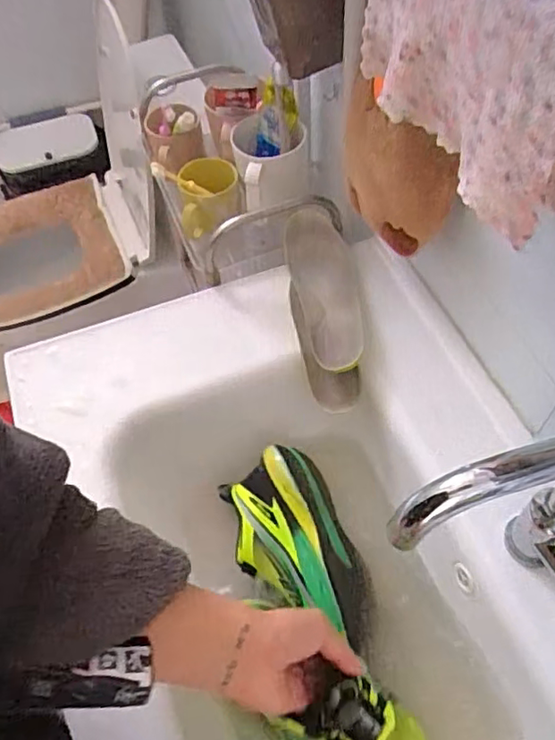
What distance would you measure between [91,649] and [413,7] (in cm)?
42.6

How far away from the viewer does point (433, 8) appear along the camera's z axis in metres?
0.35

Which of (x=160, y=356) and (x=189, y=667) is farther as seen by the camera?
(x=160, y=356)

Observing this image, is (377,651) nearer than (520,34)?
No

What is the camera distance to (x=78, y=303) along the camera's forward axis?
1195 millimetres

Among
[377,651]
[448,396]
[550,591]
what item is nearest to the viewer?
[550,591]

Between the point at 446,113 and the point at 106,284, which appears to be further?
the point at 106,284

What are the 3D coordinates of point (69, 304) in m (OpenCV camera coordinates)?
(-0.410, -0.129, 1.187)

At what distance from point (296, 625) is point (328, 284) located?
0.37 meters

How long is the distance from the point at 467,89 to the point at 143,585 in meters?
0.36

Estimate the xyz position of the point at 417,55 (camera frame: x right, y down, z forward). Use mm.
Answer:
(91, -204, 371)

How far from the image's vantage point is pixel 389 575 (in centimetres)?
59.2

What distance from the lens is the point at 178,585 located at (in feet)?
1.26

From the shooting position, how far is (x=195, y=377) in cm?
63.5

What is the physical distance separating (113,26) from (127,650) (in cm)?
110.0

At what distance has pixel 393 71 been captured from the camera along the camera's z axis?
0.39 m

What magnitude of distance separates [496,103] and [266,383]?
0.37 m

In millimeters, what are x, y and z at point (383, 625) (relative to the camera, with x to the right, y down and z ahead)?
(105, 251, 576)

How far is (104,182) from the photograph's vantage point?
1347mm

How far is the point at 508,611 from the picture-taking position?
518mm

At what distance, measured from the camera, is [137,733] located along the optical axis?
0.49 meters

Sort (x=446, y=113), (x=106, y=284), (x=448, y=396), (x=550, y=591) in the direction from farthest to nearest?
(x=106, y=284)
(x=448, y=396)
(x=550, y=591)
(x=446, y=113)

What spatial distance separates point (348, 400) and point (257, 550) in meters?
0.18
